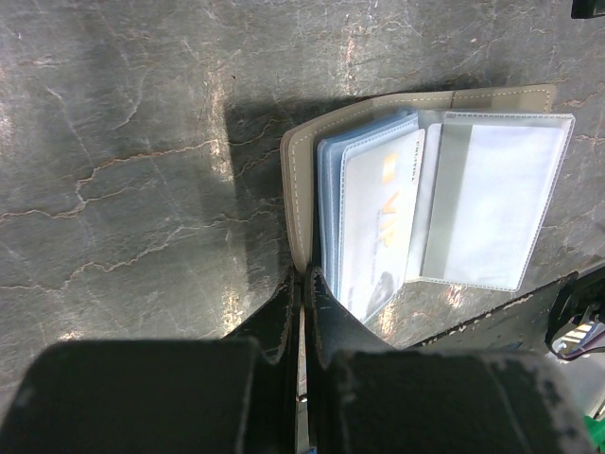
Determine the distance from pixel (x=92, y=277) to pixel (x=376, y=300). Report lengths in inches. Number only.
4.7
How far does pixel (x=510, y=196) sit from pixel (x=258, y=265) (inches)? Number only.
4.7
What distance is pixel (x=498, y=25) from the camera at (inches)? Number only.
6.9
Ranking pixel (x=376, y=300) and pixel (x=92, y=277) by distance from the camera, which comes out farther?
pixel (x=376, y=300)
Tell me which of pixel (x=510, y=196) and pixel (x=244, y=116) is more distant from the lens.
pixel (x=510, y=196)
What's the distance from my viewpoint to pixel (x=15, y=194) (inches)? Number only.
4.3
